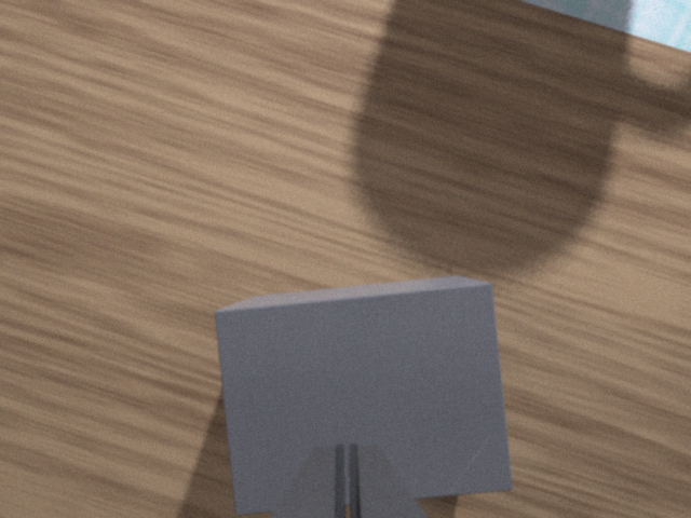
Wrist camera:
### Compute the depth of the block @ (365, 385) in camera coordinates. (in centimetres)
Approx. 17.5 cm

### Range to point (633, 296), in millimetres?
Approx. 236 mm

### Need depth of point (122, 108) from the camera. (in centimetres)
Approx. 24.1 cm

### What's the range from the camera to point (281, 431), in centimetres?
Approx. 17.5 cm

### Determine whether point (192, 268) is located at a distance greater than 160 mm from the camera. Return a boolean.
True

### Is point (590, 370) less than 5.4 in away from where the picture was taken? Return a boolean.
False

